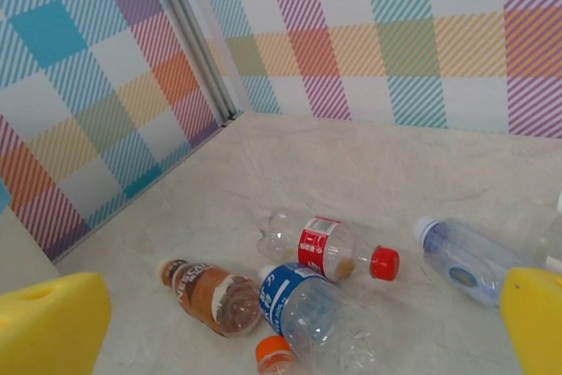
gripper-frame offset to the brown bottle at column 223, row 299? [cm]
left 7.2; down 22.1; forward 19.6
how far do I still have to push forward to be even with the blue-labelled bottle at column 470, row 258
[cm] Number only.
19.5
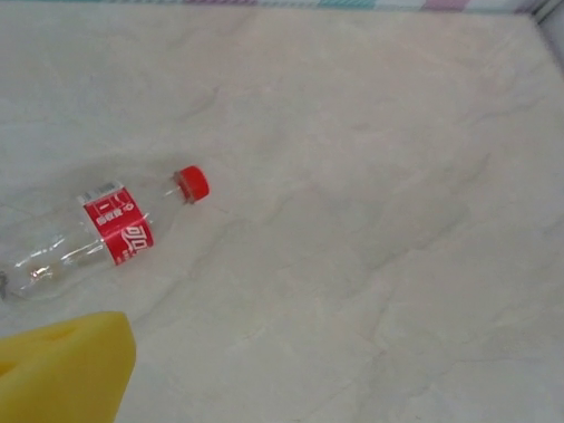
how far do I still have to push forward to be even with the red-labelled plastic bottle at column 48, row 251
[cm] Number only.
18.3
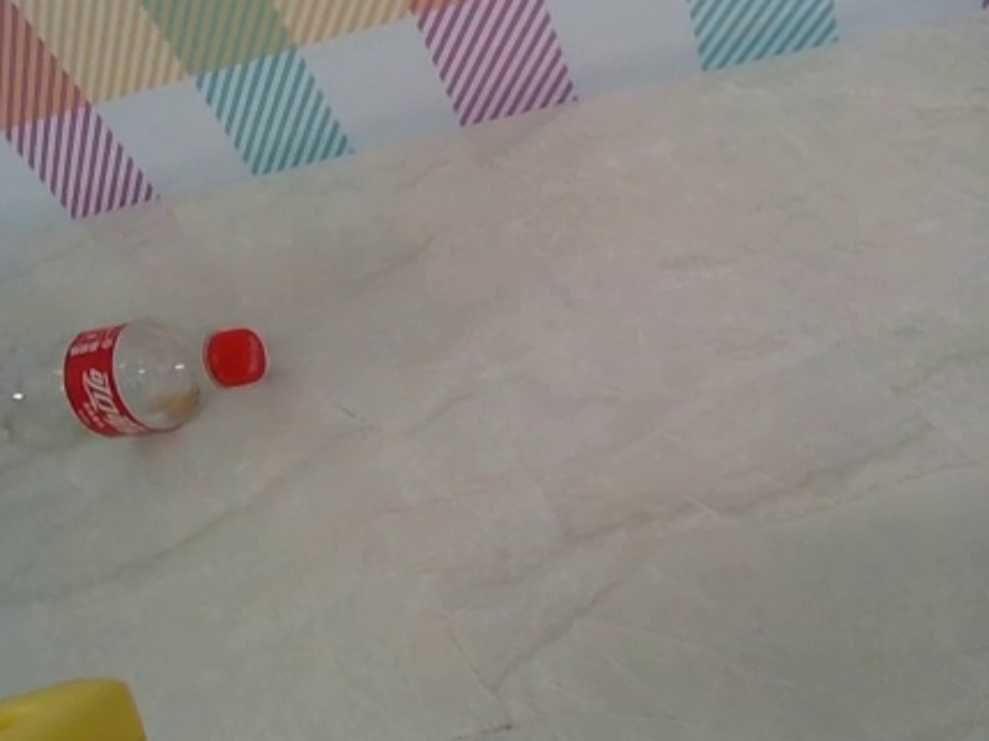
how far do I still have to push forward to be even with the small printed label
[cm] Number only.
34.0
